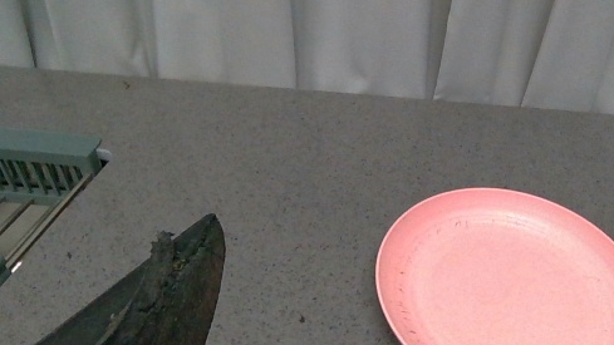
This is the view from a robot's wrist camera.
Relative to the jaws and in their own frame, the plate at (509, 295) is 4.0 inches to the right, 10.4 inches down and 8.9 inches forward.
